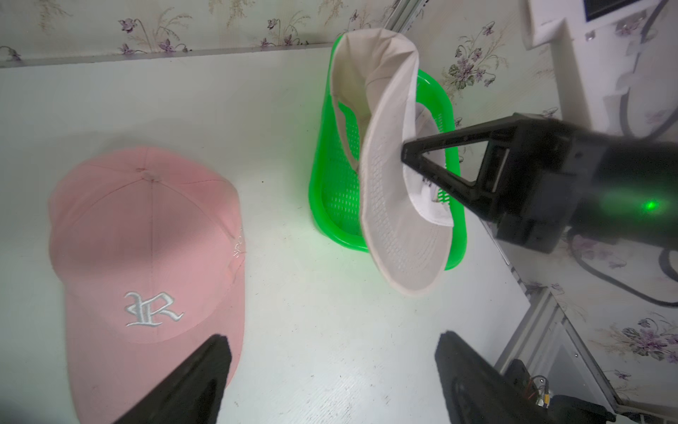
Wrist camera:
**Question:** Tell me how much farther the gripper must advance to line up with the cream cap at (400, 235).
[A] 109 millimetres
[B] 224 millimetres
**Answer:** A

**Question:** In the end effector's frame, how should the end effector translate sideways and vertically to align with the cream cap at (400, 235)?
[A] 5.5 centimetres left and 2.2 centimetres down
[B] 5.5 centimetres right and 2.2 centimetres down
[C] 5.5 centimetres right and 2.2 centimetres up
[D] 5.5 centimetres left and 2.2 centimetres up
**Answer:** B

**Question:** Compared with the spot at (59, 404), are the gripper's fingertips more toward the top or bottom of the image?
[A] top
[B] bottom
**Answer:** A

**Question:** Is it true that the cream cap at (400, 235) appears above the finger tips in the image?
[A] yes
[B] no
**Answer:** A

